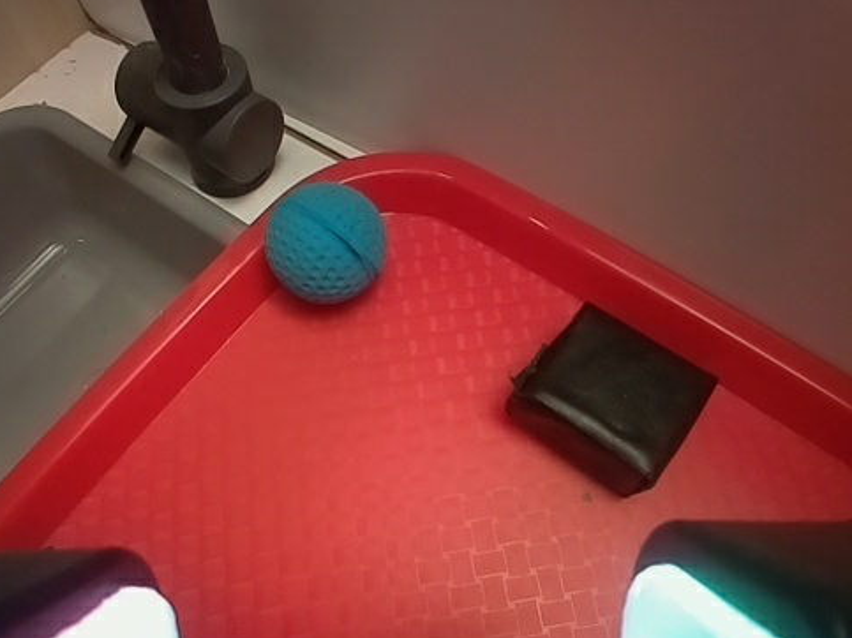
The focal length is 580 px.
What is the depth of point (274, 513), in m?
0.18
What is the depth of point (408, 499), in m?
0.18
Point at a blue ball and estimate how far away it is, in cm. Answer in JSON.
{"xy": [325, 242], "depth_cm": 18.2}
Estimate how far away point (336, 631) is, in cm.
16.9
